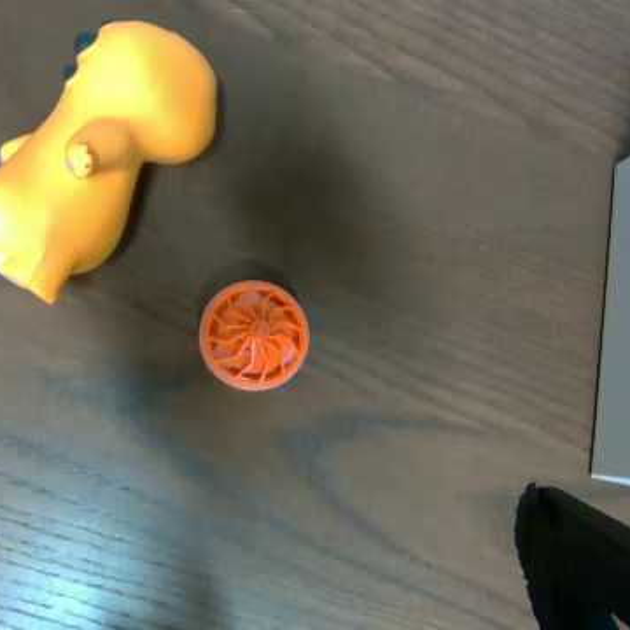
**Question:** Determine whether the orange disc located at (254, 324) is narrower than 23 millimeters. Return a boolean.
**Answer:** False

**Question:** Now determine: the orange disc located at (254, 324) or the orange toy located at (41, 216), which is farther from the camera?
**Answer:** The orange disc is further.

